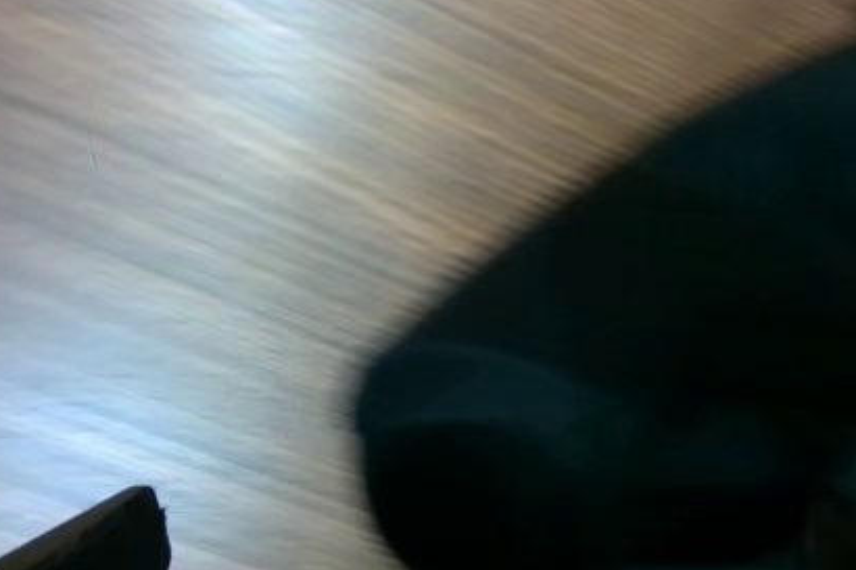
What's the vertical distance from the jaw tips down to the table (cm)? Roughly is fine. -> 8
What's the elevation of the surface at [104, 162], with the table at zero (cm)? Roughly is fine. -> 0
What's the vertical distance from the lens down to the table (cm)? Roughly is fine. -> 17
